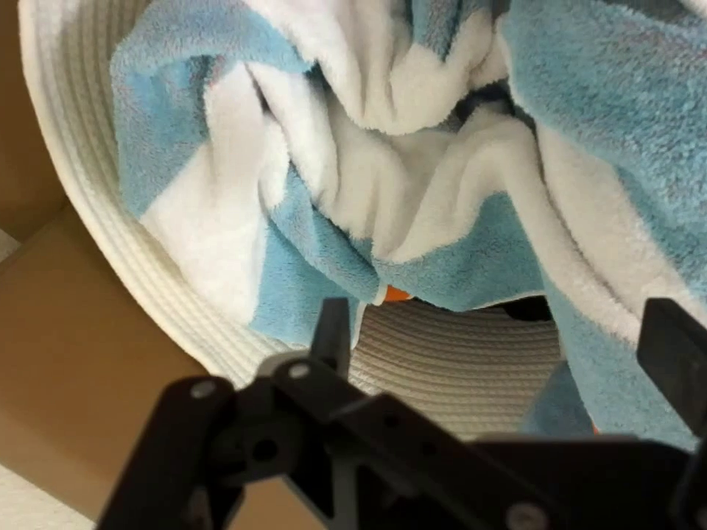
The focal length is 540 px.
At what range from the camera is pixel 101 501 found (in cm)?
45.7

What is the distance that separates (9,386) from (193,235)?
0.719 ft

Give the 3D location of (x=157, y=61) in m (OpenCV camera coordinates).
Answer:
(-0.090, -0.094, 0.259)

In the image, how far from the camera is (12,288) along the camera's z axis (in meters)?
0.441

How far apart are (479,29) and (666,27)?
101 millimetres

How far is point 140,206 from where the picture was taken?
12.16 inches

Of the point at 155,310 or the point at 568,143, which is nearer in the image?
the point at 568,143

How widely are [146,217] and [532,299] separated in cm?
31.2

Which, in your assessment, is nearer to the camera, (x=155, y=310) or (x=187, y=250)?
(x=187, y=250)

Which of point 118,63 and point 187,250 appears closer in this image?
point 118,63

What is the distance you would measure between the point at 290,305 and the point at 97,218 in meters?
0.139

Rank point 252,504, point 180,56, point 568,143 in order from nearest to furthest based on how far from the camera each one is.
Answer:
point 568,143 → point 180,56 → point 252,504

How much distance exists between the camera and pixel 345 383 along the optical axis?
0.112m

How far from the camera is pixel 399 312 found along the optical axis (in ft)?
1.672

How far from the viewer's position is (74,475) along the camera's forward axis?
0.445 metres

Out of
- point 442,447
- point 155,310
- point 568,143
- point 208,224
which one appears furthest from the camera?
point 155,310

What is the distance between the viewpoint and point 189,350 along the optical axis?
1.320ft

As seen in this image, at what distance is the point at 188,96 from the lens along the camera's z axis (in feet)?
0.924

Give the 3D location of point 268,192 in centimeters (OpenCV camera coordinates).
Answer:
(-5.2, -4.5, 33.7)

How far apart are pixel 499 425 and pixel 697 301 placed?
24.6cm

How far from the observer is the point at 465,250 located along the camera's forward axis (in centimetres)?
34.2

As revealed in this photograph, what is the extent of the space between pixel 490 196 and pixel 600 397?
13.1 centimetres

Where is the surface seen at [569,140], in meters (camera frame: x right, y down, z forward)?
(0.083, -0.048, 0.202)
